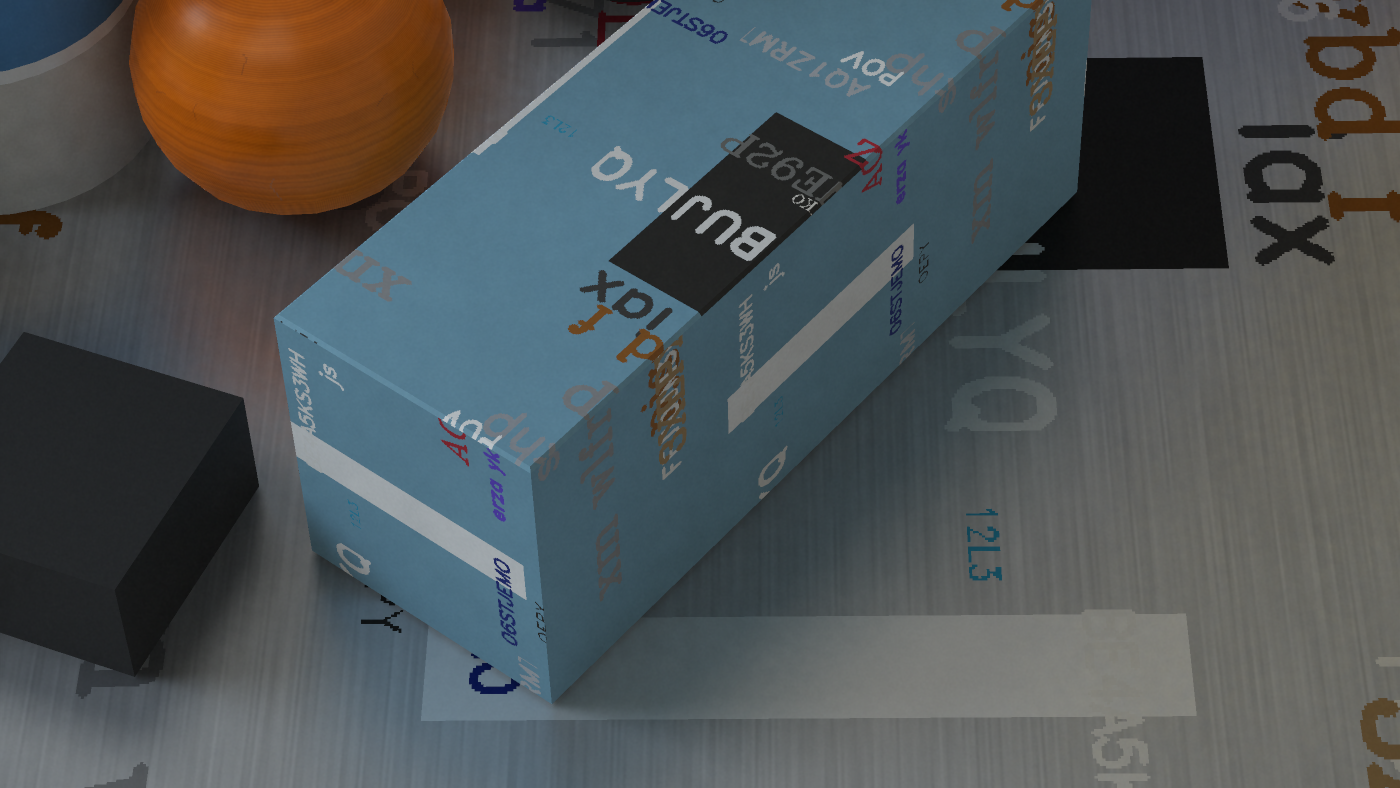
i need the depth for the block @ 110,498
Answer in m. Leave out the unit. 0.728
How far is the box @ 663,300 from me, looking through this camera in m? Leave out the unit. 0.699
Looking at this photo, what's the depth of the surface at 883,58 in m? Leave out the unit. 0.746
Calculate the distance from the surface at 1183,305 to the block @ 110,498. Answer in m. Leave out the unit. 0.245
